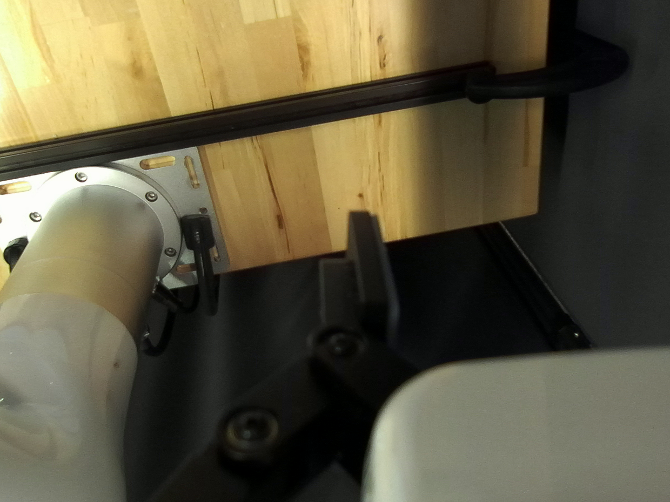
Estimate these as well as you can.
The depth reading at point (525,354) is 68 cm.
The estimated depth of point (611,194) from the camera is 55 cm.
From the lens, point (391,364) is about 10 cm away.
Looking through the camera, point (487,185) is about 51 cm away.
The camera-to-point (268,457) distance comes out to 9 cm.
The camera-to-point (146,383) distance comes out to 68 cm.
